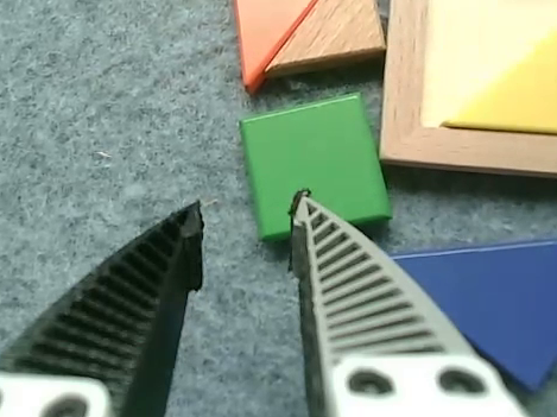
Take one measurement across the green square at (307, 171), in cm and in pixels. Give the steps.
Actual size ≈ 3.6 cm
Opposite edges: (249, 185), (378, 155)
Apparent size = √((378 − 249)² + (185 − 155)²) = 132 px
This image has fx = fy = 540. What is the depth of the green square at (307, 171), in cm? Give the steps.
Depth = focal length × actual size / apparent size = 540 × 3.6 / 132 = 14.7 cm
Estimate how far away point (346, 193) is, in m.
0.141
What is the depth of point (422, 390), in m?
0.070
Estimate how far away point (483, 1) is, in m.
0.151
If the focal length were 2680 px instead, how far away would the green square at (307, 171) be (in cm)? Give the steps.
Depth = focal length × actual size / apparent size = 2680 × 3.6 / 132 = 73.1 cm
